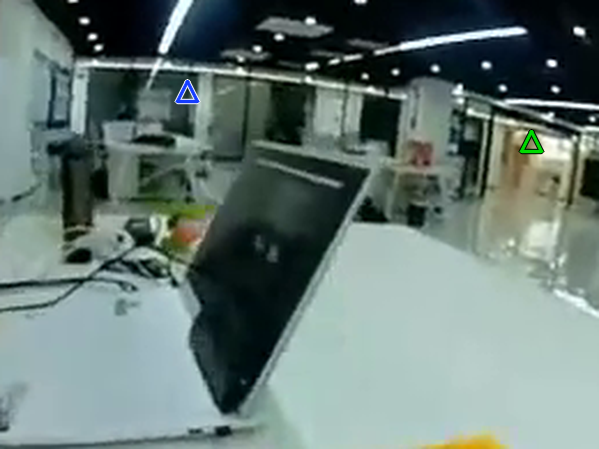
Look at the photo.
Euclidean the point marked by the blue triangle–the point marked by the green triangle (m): 3.84
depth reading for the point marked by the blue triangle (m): 5.28
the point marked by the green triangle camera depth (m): 4.89
